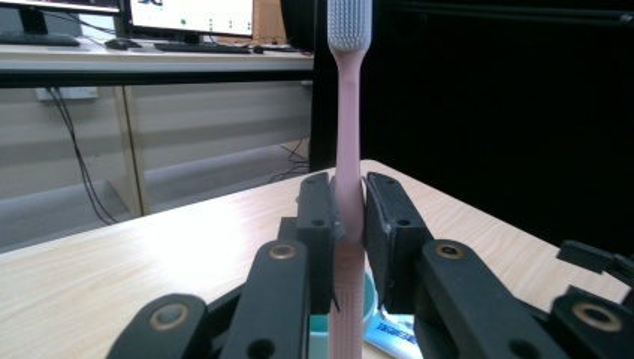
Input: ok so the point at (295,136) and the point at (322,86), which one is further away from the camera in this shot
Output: point at (295,136)
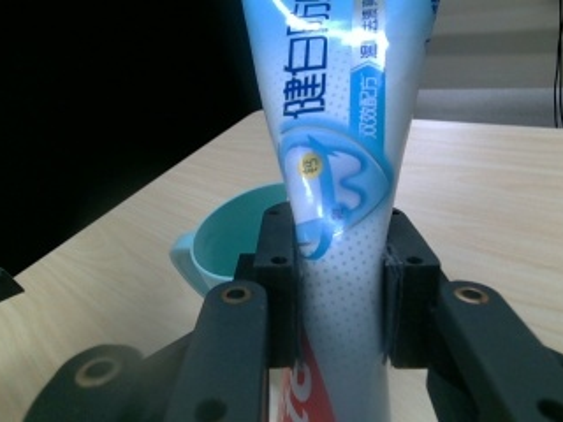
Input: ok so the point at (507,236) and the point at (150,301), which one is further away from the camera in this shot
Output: point at (150,301)
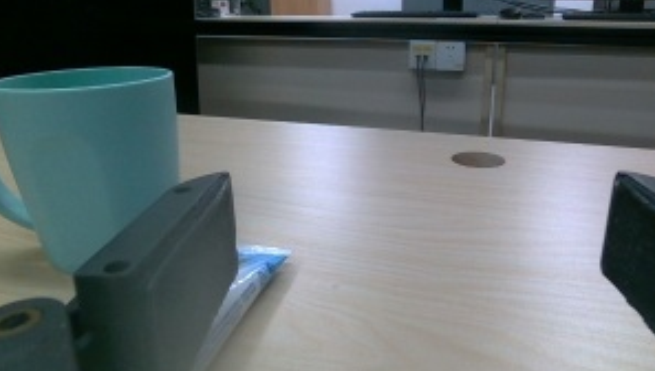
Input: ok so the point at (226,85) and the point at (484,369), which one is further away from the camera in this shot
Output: point at (226,85)
